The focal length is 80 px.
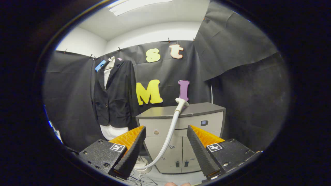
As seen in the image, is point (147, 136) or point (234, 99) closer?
point (147, 136)

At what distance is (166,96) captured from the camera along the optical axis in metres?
1.003

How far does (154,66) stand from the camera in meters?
0.993

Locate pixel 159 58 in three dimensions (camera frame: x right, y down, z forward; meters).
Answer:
(-0.115, -0.535, 1.005)

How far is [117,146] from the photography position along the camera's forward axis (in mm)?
62

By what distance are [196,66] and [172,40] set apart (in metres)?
0.607

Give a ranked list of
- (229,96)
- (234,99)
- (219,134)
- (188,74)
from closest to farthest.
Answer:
(219,134) → (234,99) → (229,96) → (188,74)

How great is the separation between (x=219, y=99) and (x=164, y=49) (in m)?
0.999

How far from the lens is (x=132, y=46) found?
1056 millimetres

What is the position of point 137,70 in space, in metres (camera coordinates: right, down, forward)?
(-0.397, -0.345, 0.978)

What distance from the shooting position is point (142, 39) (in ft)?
3.638

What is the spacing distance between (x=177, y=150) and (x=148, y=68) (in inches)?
40.43

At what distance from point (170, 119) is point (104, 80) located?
66.0cm

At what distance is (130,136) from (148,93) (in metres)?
0.905

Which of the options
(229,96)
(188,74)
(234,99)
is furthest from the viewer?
(188,74)

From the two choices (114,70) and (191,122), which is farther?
(114,70)

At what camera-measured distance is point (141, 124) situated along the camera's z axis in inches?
17.32

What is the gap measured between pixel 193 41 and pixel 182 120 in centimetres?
120.8

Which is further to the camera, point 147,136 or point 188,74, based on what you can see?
point 188,74

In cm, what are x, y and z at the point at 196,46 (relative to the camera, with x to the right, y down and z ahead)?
(39.1, -73.5, 89.4)

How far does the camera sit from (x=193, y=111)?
477 mm

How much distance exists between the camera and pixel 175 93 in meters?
1.009

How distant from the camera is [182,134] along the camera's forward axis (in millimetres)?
437
